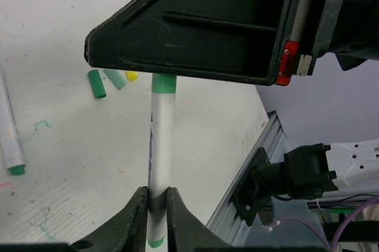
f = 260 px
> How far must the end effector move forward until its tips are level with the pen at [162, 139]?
0.8 cm
